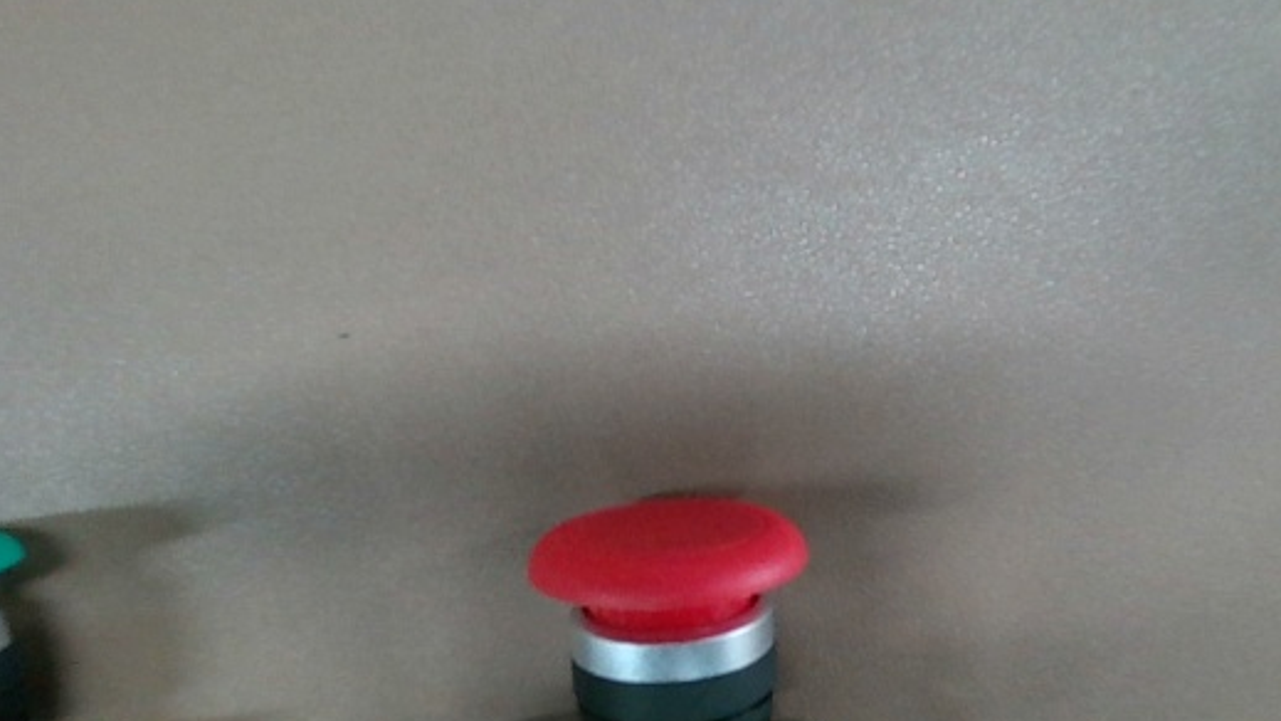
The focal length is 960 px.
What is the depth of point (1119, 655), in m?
0.157
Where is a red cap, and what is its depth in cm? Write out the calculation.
Pixel: (662, 569)
Endpoints: (529, 569), (800, 569)
Apparent size = 800 - 529 = 271 px
True size ≈ 3.8 cm
Depth = focal length · true size / apparent size = 960 · 3.8 / 271 = 13.5 cm
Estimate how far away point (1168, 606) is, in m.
0.156
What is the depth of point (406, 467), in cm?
15.3
